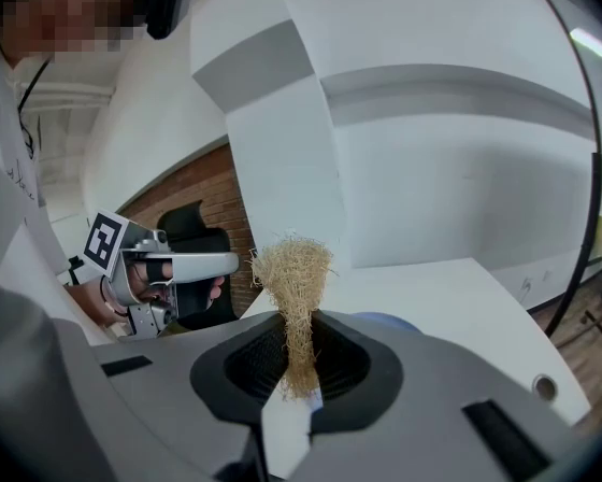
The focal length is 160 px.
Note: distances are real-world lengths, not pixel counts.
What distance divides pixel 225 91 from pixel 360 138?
0.607 metres

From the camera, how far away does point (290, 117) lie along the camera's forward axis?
1.628 ft

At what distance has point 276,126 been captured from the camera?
1.714 ft

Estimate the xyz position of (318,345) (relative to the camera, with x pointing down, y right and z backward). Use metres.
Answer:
(0.067, 0.011, -0.095)

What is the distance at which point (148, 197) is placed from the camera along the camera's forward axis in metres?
1.188

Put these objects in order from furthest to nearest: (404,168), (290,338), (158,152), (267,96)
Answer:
(158,152) > (404,168) > (267,96) > (290,338)

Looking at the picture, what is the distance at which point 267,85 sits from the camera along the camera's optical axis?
44.5cm

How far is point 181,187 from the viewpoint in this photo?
3.376 feet

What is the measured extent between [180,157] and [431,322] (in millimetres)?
1350

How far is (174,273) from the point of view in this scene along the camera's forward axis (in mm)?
151

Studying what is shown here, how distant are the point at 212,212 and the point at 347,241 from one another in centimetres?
91.8

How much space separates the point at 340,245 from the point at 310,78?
0.643m

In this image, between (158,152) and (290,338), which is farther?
(158,152)

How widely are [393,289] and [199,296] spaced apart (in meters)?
0.517

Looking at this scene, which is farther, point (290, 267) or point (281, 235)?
point (281, 235)

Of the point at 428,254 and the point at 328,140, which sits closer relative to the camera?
the point at 328,140

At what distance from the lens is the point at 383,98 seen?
51.9 cm

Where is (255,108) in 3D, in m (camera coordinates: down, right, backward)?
(-0.522, -0.181, -0.511)

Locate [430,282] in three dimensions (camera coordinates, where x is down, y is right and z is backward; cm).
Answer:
(14.2, 42.0, -44.7)

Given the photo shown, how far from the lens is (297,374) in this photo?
0.320 feet

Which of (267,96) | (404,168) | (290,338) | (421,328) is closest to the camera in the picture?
(290,338)

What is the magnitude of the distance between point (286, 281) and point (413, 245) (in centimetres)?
82.1

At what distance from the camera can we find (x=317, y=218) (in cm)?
61.6
